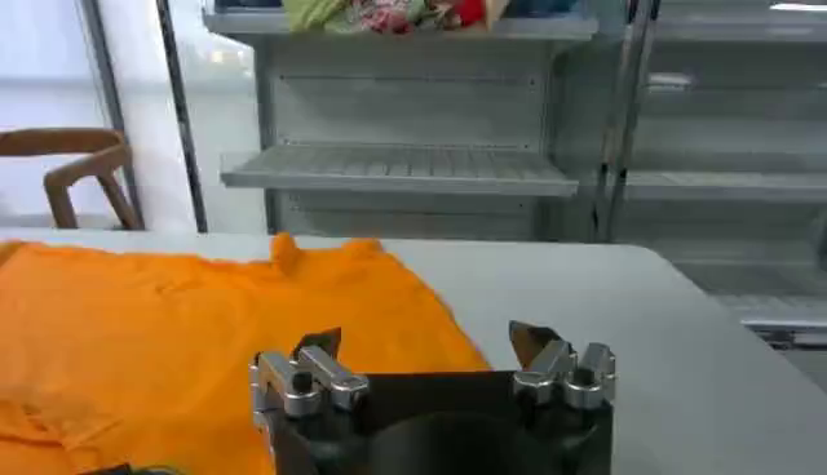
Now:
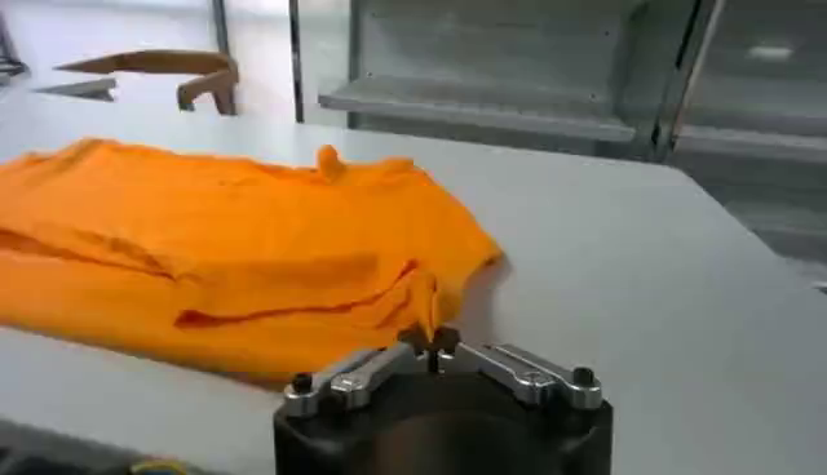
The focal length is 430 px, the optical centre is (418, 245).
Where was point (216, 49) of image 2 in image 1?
[108, 124]
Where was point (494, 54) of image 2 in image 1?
[418, 111]
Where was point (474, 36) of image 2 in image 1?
[395, 94]
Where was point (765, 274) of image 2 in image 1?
out of view
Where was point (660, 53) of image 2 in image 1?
[592, 102]
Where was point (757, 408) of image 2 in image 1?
out of view
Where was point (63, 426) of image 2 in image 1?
out of view
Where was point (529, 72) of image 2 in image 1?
[457, 127]
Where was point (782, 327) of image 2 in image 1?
out of view
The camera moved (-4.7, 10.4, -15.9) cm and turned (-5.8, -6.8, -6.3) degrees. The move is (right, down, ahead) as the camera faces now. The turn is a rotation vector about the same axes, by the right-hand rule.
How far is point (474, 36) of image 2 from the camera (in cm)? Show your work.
In image 1: (395, 94)
Lens distortion: small
Without the rotation = (395, 94) rotated by (5.8, 6.8, 6.3) degrees = (466, 44)
Disparity in x = 466 - 474 = -8 px, too small to triangulate
Estimated depth: about 143.7 cm
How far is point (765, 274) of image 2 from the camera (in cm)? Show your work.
In image 1: out of view, so can't triangulate
Estimated depth: about 38.4 cm
